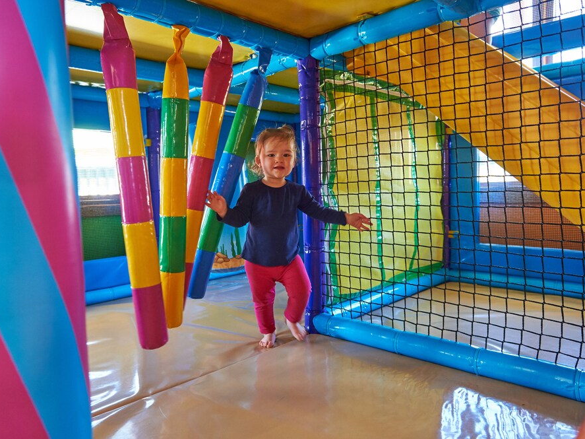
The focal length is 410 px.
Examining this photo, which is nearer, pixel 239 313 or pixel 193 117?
pixel 239 313

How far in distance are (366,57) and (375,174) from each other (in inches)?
33.6

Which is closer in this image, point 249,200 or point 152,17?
point 152,17

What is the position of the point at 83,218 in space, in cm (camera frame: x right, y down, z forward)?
(-159, -1, 307)

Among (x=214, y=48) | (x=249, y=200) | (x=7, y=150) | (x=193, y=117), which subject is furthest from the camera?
(x=193, y=117)

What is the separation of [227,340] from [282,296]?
1.01 meters

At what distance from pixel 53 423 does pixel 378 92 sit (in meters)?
2.88

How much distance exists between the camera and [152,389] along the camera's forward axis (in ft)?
5.03

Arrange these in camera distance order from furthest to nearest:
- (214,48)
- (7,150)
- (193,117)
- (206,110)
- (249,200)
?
(193,117)
(214,48)
(249,200)
(206,110)
(7,150)

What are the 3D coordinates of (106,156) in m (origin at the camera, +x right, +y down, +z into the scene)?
(-1.46, -0.50, 3.18)

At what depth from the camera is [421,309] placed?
268 cm

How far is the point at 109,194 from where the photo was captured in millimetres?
3178

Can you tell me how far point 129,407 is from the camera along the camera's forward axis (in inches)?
55.4

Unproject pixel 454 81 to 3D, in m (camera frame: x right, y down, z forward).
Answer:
(0.71, -0.61, 1.84)

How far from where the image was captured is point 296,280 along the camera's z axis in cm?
194

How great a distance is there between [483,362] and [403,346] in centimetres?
33

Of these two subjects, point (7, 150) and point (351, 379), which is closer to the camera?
point (7, 150)

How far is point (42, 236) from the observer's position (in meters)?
0.43

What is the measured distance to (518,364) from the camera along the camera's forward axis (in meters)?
1.56

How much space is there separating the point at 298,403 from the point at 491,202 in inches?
101

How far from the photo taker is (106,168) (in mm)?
3174

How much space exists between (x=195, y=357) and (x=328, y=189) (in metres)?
1.15

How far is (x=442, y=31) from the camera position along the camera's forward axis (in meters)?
1.88
